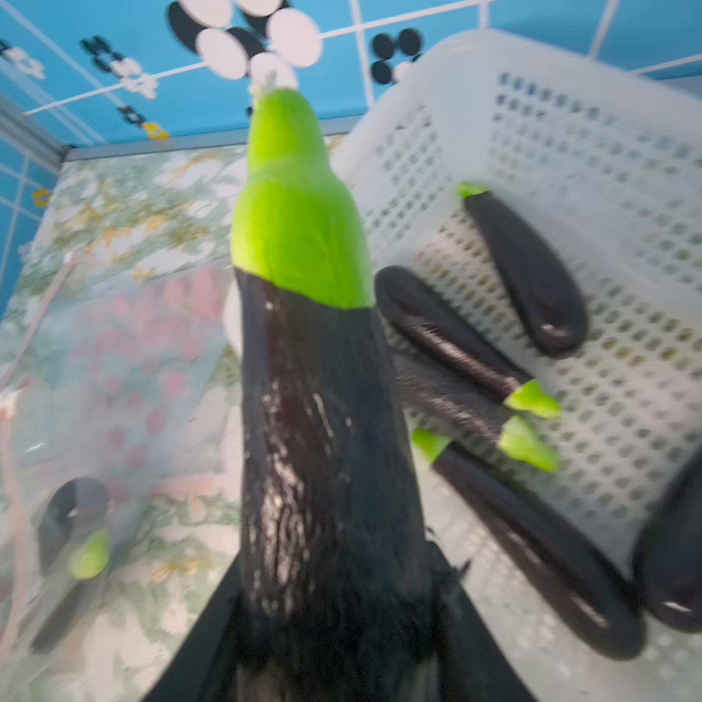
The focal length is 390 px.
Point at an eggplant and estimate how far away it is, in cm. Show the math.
Position in the image: (540, 286)
Edge pixels: (497, 199), (572, 351)
Span in pixels = sqrt((572 - 497)**2 + (351 - 199)**2) = 169 px
Real span ~ 11.9 cm
Depth = focal length * real span / span in pixels = 390 * 11.9 / 169 = 27.5 cm
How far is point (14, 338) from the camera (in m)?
0.538
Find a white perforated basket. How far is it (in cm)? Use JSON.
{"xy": [696, 213], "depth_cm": 22.5}
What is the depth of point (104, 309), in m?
0.485
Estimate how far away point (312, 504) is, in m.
0.067
